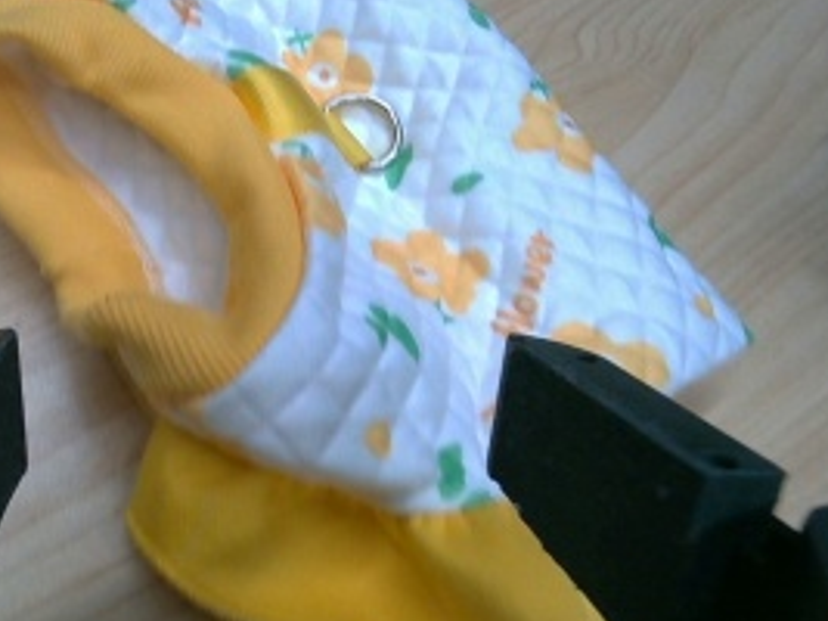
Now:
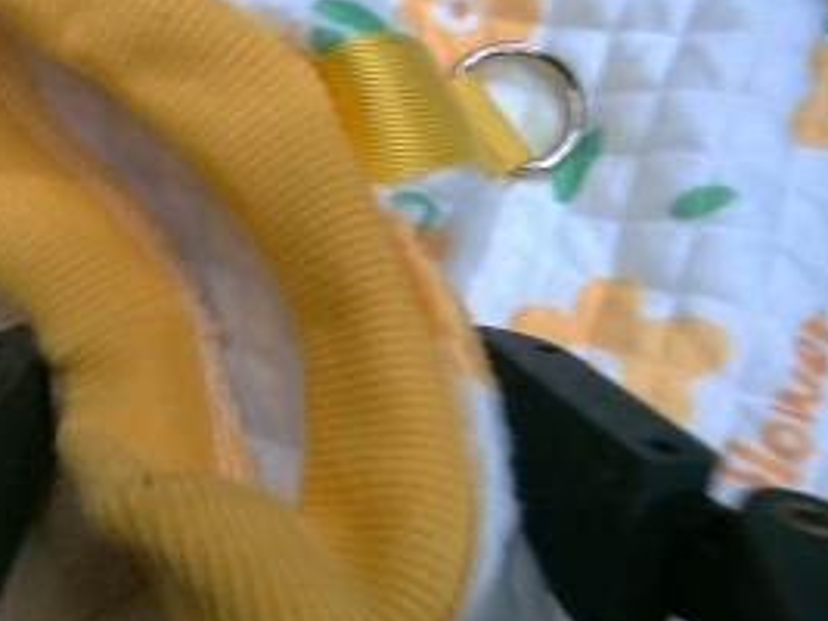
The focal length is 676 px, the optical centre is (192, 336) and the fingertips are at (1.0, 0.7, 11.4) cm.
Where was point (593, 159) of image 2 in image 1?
[408, 163]
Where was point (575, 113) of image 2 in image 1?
[396, 136]
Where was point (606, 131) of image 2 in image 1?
[414, 146]
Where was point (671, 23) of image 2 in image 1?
[446, 85]
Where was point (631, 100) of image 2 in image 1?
[426, 128]
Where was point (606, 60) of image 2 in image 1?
[412, 105]
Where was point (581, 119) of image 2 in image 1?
[400, 139]
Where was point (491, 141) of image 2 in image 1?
[347, 146]
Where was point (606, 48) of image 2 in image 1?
[411, 98]
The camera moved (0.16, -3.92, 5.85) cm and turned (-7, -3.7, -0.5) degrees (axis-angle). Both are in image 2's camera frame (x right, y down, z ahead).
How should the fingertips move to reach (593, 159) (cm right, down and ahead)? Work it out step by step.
In image 1: (408, 163)
Lens distortion: small
Corrected for the turn = (408, 163) rotated by (7, 3.7, 0.5) degrees = (469, 69)
Shift in x = 469 - 593 = -124 px
Pixels from centre = 469 - 192 = 277 px
Depth = (focal length * move right - pixels from centre * move ahead) / shift = (676 * 0.16 - 277 * 5.85) / (-124) = (108.16 - 1620.45) / (-124) = -1512.29 / (-124) = 12.2 cm
Right of the camera = (x - centre x) * depth / focal length = (593 - 192) * 12.2 / 676 = 7.2 cm
Down from the camera = (y - centre y) * depth / focal length = (159 - 336) * 12.2 / 676 = -3.2 cm
From the fingertips = (right, down, depth) - fingertips = (7.2, -3.2, 12.2) - (1.0, 0.7, 11.4) = (6.2, -3.9, 0.8) cm
Between the fingers? no
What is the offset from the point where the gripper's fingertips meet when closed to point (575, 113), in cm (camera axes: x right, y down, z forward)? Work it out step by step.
In image 1: (396, 136)
Lens distortion: small
Corrected for the turn = (396, 136) rotated by (7, 3.7, 0.5) degrees = (458, 39)
Shift in x = 458 - 575 = -117 px
Pixels from centre = 458 - 192 = 266 px
Depth = (focal length * move right - pixels from centre * move ahead) / shift = (676 * 0.16 - 266 * 5.85) / (-117) = (108.16 - 1556.1) / (-117) = -1447.94 / (-117) = 12.4 cm
Right of the camera = (x - centre x) * depth / focal length = (575 - 192) * 12.4 / 676 = 7.0 cm
Down from the camera = (y - centre y) * depth / focal length = (113 - 336) * 12.4 / 676 = -4.1 cm
From the fingertips = (right, down, depth) - fingertips = (7.0, -4.1, 12.4) - (1.0, 0.7, 11.4) = (6.0, -4.8, 1.0) cm
Between the fingers? no
